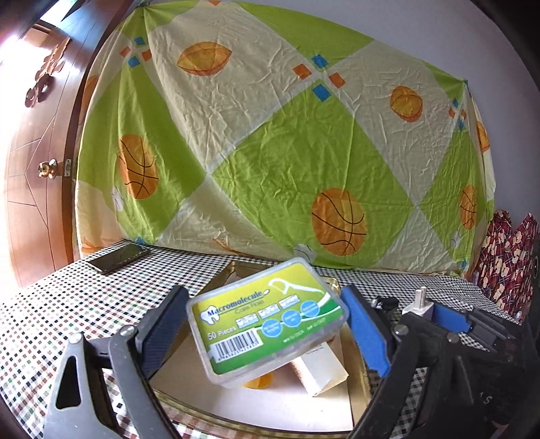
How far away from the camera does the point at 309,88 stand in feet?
1.288

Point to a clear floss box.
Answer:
[267,321]

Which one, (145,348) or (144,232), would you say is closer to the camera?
(145,348)

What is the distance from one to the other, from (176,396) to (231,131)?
0.465 metres

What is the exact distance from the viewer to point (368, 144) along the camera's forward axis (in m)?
0.424

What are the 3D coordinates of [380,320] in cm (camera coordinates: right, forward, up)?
(5.1, 7.4, -3.9)

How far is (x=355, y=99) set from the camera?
399 millimetres

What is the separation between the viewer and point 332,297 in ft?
0.328

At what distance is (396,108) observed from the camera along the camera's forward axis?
1.317 ft

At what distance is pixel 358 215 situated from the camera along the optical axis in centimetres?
46.1

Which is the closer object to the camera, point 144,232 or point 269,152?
point 269,152

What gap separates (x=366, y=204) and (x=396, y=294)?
232 millimetres

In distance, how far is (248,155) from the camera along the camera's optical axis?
0.427 meters

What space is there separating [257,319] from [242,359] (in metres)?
0.022

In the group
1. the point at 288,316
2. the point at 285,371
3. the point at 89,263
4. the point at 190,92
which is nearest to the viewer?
the point at 288,316

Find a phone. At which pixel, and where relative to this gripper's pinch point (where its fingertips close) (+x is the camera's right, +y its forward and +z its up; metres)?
(118, 258), offset (-0.318, 0.237, -0.026)

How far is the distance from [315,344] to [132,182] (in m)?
0.510

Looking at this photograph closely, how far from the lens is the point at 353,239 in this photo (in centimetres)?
47.4

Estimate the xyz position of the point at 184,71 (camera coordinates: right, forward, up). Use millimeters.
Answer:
(-197, 367, 392)
